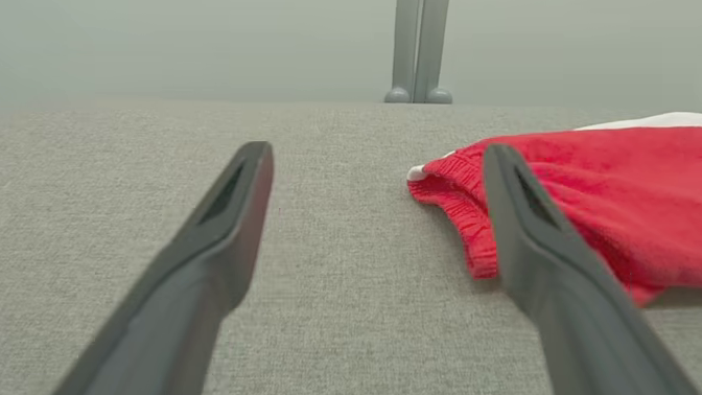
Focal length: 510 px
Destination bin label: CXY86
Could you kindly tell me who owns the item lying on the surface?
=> I'm sorry, but the photo doesn't show who owns it.
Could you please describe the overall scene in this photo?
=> A red piece of fabric with some white parts lies on a grey, textured surface, towards the right side of the view. Two dark grey gripper fingers reach in from the bottom corners, and the right one partly covers the fabric. Behind the surface there is a pale, smooth background with a pair of grey upright posts near the top.
What's the depth of the surface at (623, 354) in this frame? Reply in plain English.
=> About 6.6 centimetres from the camera.
The garment at (686, 211) and the surface at (623, 314): which of them is farther from the lens? Reply in plain English.
=> The garment at (686, 211), I'd say.
Tell which is farther away: the surface at (302, 98) or the surface at (6, 330). Reply in plain English.
=> The surface at (302, 98) is the farther one.
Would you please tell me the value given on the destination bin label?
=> The destination bin label is CXY86.
